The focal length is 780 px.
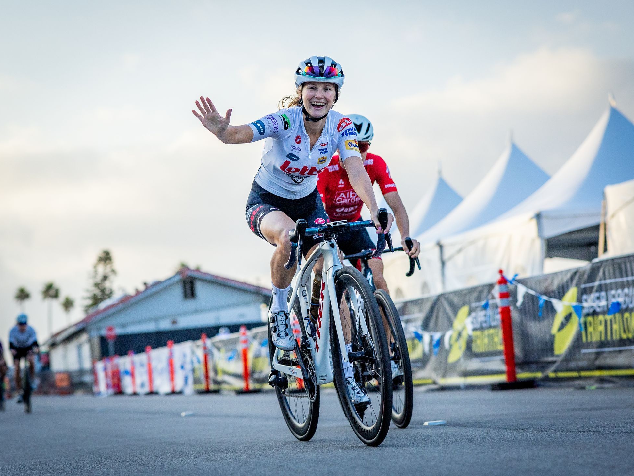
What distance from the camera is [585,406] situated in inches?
256

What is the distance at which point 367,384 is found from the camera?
4665 millimetres

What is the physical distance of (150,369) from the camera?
25595mm

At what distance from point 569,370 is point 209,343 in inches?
491

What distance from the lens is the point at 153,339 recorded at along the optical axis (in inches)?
1844

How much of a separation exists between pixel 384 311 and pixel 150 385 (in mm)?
22278

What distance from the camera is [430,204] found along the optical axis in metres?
28.1

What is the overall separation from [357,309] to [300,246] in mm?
469

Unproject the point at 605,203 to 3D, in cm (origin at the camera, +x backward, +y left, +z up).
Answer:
(-1584, -586, 71)

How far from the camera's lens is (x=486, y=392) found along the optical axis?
10170 mm

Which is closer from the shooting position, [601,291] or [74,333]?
[601,291]

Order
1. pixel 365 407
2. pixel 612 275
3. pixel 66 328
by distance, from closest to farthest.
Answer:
pixel 365 407, pixel 612 275, pixel 66 328

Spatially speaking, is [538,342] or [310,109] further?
[538,342]

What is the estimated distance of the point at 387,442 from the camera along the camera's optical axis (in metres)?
4.29

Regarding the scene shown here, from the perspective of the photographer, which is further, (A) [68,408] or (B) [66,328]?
(B) [66,328]

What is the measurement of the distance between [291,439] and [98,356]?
43861 mm

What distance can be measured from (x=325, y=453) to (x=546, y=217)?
45.5 ft

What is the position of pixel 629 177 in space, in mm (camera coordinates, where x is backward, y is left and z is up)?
(-18051, -7252, 1412)

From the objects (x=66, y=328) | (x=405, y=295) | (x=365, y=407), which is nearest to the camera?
(x=365, y=407)

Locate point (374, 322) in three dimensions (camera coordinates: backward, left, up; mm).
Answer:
(-4013, -295, -437)

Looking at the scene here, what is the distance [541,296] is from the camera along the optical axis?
10.4 meters

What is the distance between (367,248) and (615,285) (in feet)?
14.7

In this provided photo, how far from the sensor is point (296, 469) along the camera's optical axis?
11.7 ft
